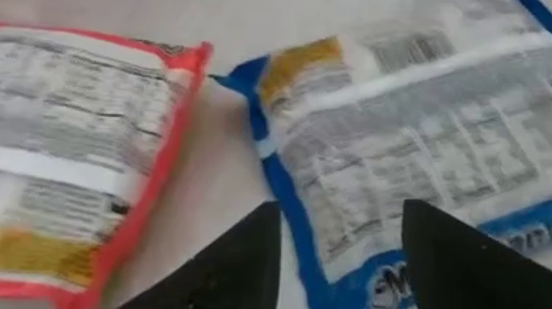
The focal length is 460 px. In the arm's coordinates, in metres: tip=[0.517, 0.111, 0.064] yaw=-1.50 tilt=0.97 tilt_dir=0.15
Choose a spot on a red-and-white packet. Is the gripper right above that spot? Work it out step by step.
Red-and-white packet: pixel (16, 151)
Where the gripper would land: (345, 269)
Offset right in the picture ≈ -0.110 m
Offset up in the picture ≈ 0.041 m
Picture right, in the arm's axes = (cos(yaw), sin(yaw)) = (cos(-1.50), sin(-1.50)) = (0.071, -0.997)
Picture up, in the arm's axes = (-sin(yaw), cos(yaw)) = (0.997, 0.071)
Move = offset right × picture right + offset up × picture up = -0.110 × (0.071, -0.997) + 0.041 × (0.997, 0.071) = (0.033, 0.113) m
Target = tip + move = (0.517, 0.111) + (0.033, 0.113) = (0.550, 0.224) m
Length of the move = √(0.033² + 0.113²) = 0.118 m
Lined up (within 0.02 m)? 0.118 ≥ 0.02, so no
